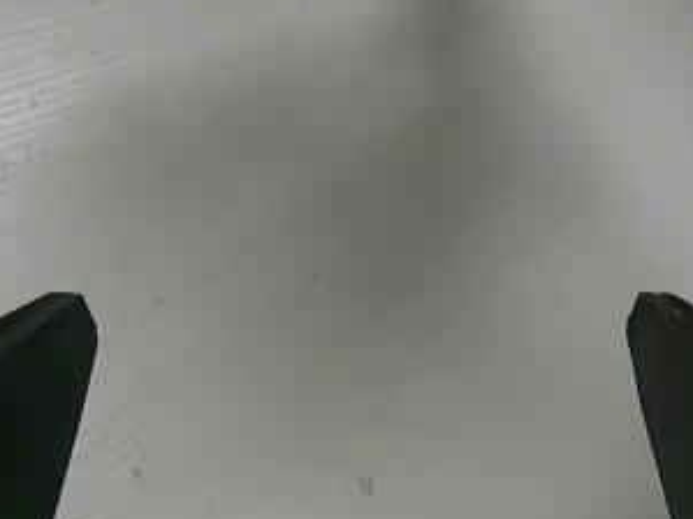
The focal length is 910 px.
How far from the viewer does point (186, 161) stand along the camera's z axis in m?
0.34

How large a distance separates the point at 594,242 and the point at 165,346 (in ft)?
0.84

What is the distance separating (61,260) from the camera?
0.30 metres

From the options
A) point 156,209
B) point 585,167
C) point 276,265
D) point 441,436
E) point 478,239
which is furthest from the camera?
point 585,167

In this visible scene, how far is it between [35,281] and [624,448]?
29.3 cm

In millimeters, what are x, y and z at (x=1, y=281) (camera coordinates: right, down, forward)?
(-107, 7, 288)

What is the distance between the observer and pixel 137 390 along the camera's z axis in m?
0.31

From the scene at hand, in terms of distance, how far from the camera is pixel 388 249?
389 millimetres

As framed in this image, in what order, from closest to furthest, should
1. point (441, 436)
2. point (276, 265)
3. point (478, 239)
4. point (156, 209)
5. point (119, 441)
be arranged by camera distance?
point (119, 441)
point (156, 209)
point (276, 265)
point (441, 436)
point (478, 239)

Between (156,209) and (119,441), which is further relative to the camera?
(156,209)

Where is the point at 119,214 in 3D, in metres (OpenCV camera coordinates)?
(-0.079, -0.016, 0.319)

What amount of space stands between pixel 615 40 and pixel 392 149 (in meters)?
0.23

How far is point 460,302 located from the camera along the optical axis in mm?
406

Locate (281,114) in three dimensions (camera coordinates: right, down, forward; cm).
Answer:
(-2.6, -6.0, 37.5)

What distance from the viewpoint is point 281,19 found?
0.39 m

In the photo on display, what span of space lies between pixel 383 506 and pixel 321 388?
51 mm

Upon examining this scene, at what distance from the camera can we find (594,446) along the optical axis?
0.43m

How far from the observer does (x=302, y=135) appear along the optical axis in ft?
1.24

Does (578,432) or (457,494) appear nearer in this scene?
(457,494)

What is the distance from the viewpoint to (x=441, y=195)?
1.373 ft

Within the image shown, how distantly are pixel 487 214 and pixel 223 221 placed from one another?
0.15m

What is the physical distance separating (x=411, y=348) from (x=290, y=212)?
0.251ft
